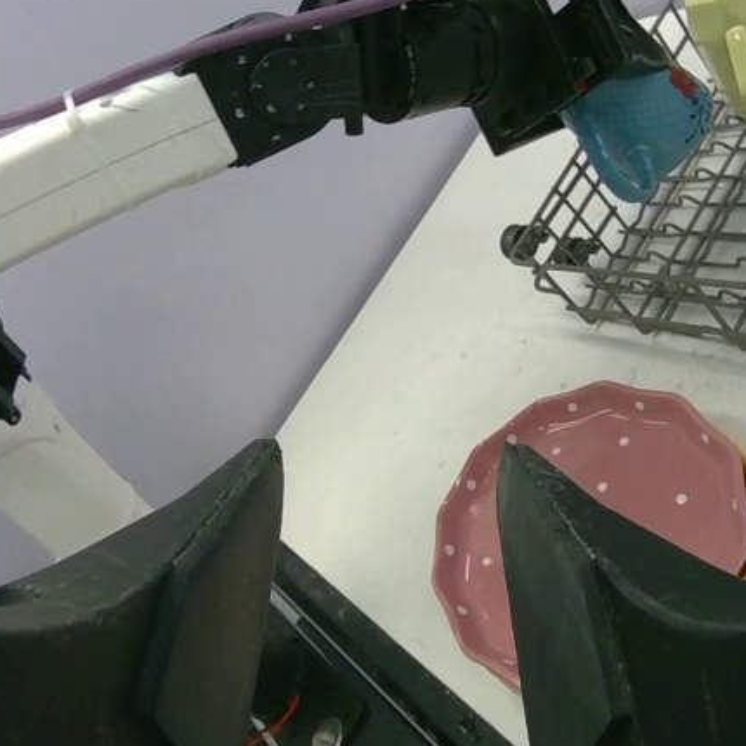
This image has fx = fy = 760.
<question>How much reach is still needed along the approach axis to get level with the blue mug?</question>
<answer>34.9 centimeters</answer>
<question>L/R offset to the blue mug from the tips?</question>
<answer>15.5 centimeters to the right</answer>
<question>Please report the distance between the fingertips and the pink plate near (630, 441).</question>
<answer>35.6 centimeters</answer>
